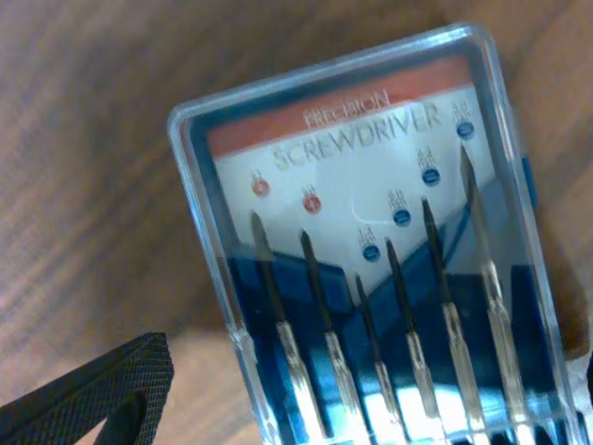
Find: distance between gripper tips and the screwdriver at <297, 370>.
About 0.015 m straight-line.

